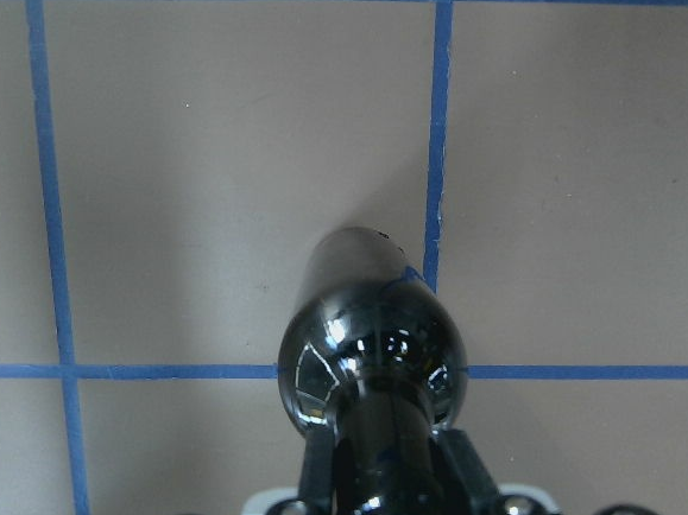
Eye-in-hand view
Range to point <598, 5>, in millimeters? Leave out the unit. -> 322
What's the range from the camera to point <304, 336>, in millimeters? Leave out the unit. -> 200
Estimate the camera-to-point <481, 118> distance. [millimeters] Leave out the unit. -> 336
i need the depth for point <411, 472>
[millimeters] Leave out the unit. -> 130
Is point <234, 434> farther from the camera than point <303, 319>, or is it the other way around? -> point <234, 434>
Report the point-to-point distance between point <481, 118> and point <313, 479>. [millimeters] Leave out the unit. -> 267
